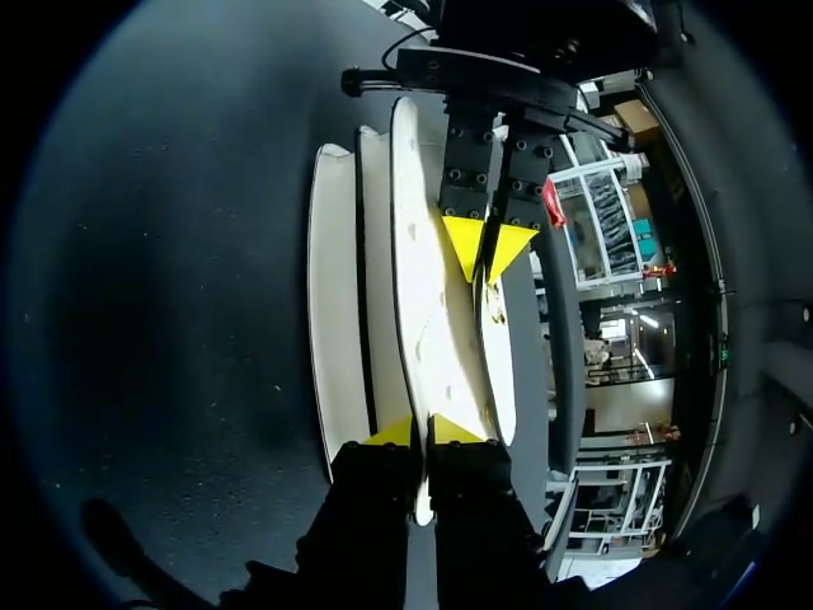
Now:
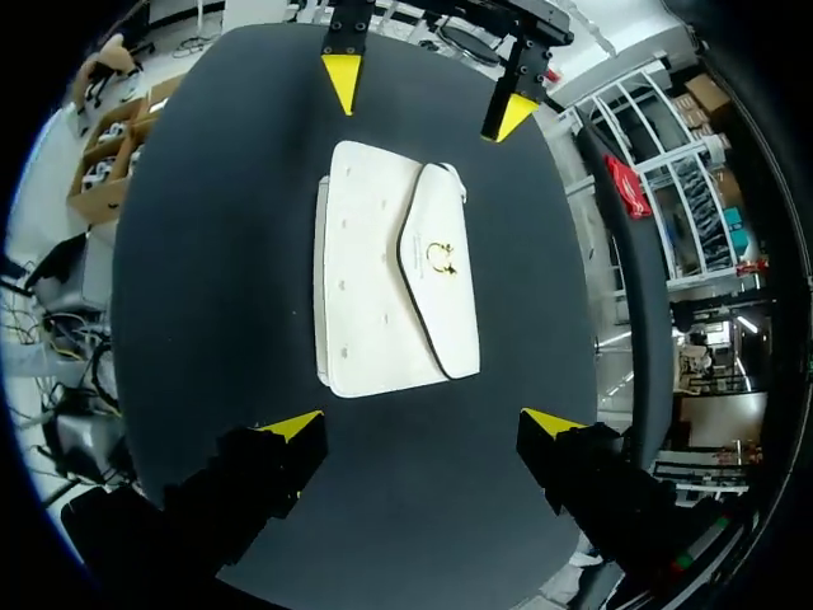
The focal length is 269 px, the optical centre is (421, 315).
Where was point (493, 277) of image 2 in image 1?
hidden
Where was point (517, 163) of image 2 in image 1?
hidden
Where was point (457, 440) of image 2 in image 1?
hidden
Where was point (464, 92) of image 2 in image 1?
hidden
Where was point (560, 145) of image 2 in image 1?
hidden
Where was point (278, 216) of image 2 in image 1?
[236, 197]
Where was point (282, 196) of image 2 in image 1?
[245, 161]
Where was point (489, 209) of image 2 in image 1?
hidden
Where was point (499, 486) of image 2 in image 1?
hidden
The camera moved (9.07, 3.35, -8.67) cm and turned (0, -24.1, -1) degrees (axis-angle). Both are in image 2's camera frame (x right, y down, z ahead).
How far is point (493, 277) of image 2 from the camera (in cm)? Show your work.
Match in image 1: hidden, so can't triangulate
Depth ≈ 32.2 cm
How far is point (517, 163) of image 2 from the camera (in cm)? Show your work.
Match in image 1: hidden, so can't triangulate
Depth ≈ 39.5 cm
